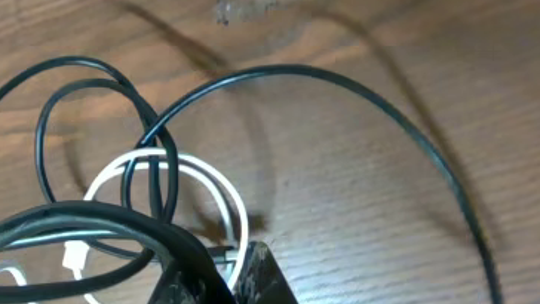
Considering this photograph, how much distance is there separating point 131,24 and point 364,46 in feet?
0.43

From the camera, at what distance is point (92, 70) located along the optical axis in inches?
10.88

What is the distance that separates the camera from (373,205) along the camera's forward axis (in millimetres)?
248

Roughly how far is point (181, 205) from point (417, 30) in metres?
0.15

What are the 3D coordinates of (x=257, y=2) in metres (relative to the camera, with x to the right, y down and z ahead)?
(-0.007, -0.081, 0.258)

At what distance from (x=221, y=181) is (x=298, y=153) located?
0.04 m

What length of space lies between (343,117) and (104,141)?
5.39 inches

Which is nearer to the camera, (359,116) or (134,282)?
(359,116)

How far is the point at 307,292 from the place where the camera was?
0.26m

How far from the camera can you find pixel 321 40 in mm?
252

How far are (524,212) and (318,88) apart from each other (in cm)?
11.0

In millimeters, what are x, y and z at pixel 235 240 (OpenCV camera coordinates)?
(-19, 47, 260)

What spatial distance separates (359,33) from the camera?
24.9 centimetres

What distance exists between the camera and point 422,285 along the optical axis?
0.24 metres

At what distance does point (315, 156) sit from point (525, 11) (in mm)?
119

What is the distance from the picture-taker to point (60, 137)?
281 millimetres

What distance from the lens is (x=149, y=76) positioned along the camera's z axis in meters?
0.27

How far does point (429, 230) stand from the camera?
0.800 feet

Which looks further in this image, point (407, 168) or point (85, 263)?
point (85, 263)

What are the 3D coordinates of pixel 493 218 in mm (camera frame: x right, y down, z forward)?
(102, 30, 239)

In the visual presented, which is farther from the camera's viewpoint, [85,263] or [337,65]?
[85,263]
